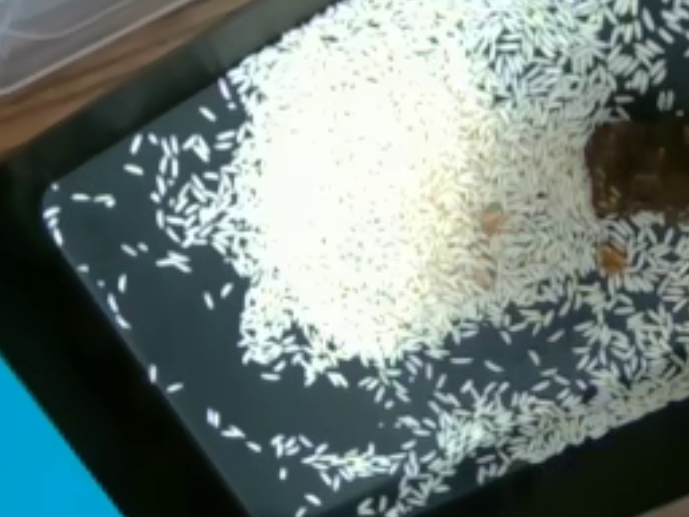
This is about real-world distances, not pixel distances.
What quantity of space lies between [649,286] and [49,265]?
0.201 metres

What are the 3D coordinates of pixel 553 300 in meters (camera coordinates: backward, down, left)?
(-0.282, 0.014, -0.069)

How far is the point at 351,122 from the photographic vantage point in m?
0.277

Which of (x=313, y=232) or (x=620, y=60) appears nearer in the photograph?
(x=620, y=60)

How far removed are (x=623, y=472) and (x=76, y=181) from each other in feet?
0.675

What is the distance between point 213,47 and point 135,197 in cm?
6.0

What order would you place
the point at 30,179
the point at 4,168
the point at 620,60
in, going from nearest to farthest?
the point at 620,60 < the point at 4,168 < the point at 30,179

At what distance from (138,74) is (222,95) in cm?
2.7

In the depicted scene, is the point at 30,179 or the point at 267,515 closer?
the point at 30,179

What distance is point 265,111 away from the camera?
28.3 cm

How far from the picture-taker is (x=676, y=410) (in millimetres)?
284

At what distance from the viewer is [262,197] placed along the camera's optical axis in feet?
0.958

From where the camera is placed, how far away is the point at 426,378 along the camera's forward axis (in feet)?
0.985

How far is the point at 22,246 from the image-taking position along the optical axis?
1.007 ft

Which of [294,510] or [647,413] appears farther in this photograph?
[294,510]

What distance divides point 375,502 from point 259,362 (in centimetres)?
6.7

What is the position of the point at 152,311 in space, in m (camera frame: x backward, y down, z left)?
(-0.315, 0.018, 0.065)

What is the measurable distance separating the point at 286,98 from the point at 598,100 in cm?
9.7

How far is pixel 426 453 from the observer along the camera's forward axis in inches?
12.20

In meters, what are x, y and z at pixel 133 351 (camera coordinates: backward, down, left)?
(-0.322, 0.033, 0.072)

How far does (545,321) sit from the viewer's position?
28.5 centimetres

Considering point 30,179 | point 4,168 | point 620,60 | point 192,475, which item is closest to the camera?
point 620,60

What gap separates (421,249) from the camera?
0.284 meters
